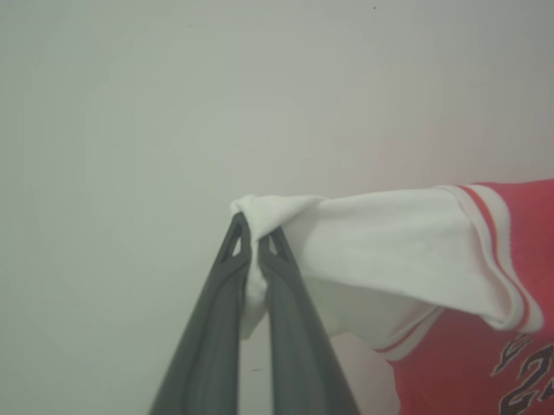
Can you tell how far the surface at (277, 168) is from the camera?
About 292 mm from the camera.
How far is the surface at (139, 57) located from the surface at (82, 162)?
~126 mm
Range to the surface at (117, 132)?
Looks like 286 mm.
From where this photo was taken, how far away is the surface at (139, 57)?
It's about 272 mm away.
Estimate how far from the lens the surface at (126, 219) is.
I'd say 301 mm.
